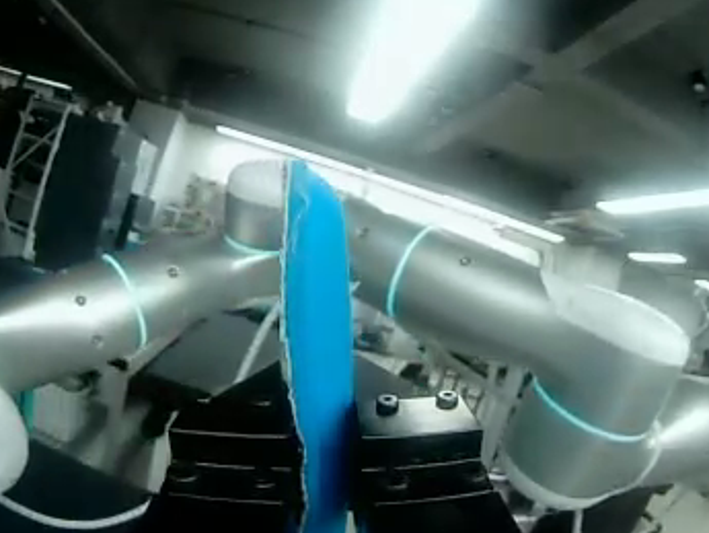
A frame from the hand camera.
Input: From the camera's point of view, is pixel (128, 143) or pixel (673, 54) farther away?
A) pixel (128, 143) B) pixel (673, 54)
Output: B) pixel (673, 54)
Input: How far does the camera sit from pixel (566, 103)?
A) 577 cm B) 946 cm C) 352 cm
Output: C) 352 cm
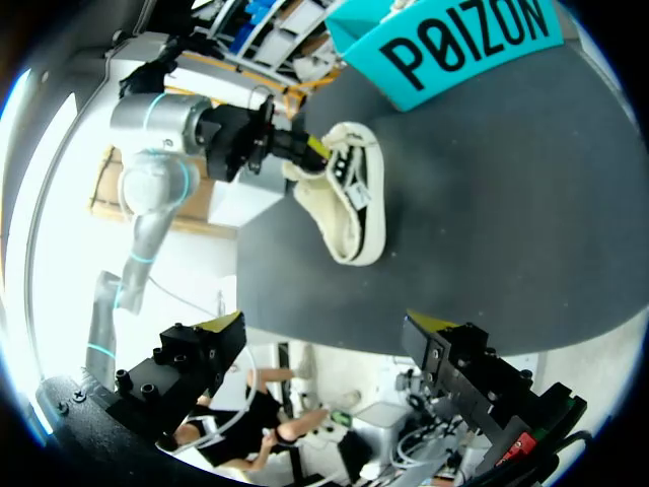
Input: From the camera's point of view, is pixel (255, 327) or pixel (504, 232) farther away?
A) pixel (255, 327) B) pixel (504, 232)
Output: A) pixel (255, 327)
Input: How far does the camera sit from pixel (198, 89)?
A) 79 cm B) 21 cm C) 153 cm D) 41 cm
Output: C) 153 cm
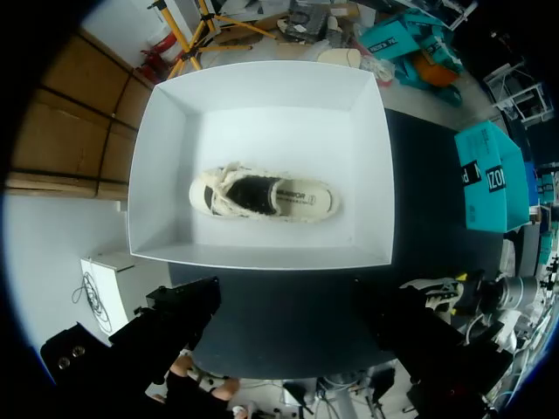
Input: From the camera's point of view, is pixel (260, 120) or pixel (242, 171) farther away?
A) pixel (260, 120) B) pixel (242, 171)
Output: A) pixel (260, 120)
Input: How far does the camera sit from pixel (283, 298)?
A) 35 cm B) 18 cm C) 10 cm
Output: A) 35 cm
